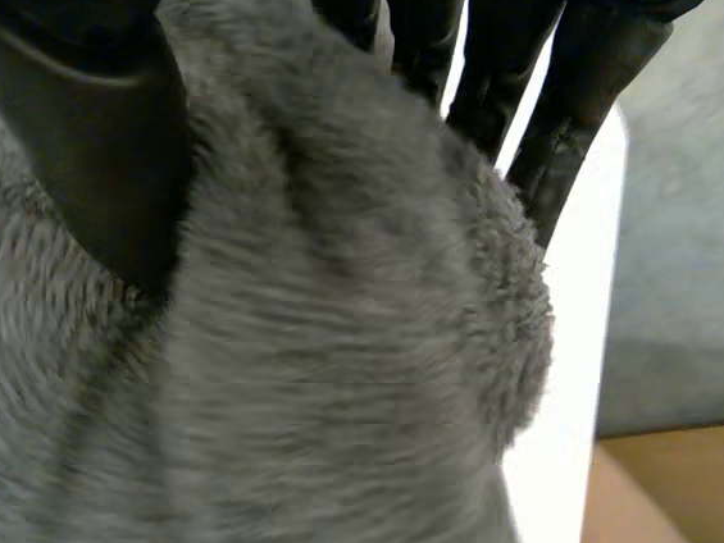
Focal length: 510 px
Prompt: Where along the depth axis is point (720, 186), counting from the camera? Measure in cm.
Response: 59.0 centimetres, roughly.

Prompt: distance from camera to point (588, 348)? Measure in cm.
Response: About 34.6 centimetres.

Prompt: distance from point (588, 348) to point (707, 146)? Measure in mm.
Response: Close to 379 millimetres.

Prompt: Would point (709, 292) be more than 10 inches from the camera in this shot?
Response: yes

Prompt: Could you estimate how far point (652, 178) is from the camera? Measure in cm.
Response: It's roughly 62.7 centimetres from the lens.

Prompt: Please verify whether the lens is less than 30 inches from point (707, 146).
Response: yes

